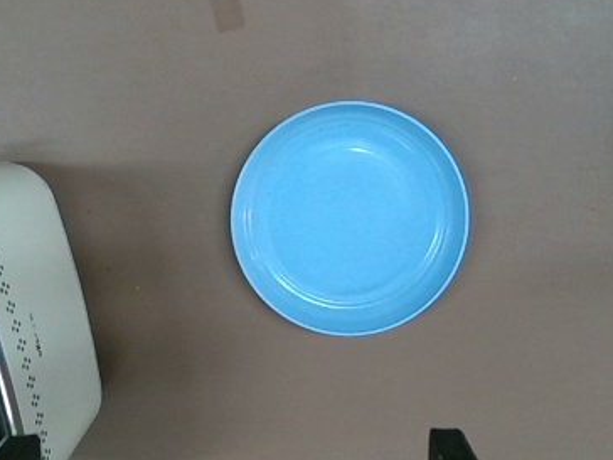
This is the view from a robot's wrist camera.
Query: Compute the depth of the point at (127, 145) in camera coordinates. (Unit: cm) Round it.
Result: 55
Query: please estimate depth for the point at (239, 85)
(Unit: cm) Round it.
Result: 55
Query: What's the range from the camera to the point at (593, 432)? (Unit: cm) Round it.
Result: 61
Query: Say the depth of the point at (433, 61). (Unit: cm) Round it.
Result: 55
